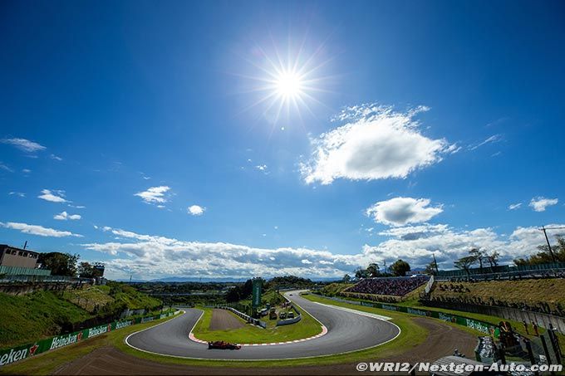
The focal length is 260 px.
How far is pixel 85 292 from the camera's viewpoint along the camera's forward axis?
6606 centimetres

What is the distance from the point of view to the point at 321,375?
20.8 metres

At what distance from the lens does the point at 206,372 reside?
22.5 m

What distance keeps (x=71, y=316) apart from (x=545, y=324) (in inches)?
2884

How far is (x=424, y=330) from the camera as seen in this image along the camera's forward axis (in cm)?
3609

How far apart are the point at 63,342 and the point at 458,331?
51.3 metres

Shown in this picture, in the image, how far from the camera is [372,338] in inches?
1332

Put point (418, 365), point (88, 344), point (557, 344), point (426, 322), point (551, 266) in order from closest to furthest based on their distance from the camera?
point (557, 344), point (418, 365), point (88, 344), point (426, 322), point (551, 266)

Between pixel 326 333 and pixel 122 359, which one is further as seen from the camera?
pixel 326 333

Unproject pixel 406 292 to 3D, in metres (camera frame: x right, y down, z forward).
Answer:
(35.97, 30.32, 76.00)

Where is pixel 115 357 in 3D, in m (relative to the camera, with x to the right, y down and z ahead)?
(-18.07, 18.30, 28.33)

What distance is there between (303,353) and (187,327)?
37.6 meters

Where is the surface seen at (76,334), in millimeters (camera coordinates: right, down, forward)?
(-28870, 20530, 36844)

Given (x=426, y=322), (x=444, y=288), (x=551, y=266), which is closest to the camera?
(x=426, y=322)

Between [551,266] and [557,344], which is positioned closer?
[557,344]

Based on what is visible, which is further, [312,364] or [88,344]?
[88,344]

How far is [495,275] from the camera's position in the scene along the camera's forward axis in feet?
196

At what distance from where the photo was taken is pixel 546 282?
46.9 metres

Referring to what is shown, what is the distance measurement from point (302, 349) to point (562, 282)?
47109 millimetres

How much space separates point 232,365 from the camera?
24125 mm

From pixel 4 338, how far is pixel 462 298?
260 ft

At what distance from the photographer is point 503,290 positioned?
52656mm

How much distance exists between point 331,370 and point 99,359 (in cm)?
2371
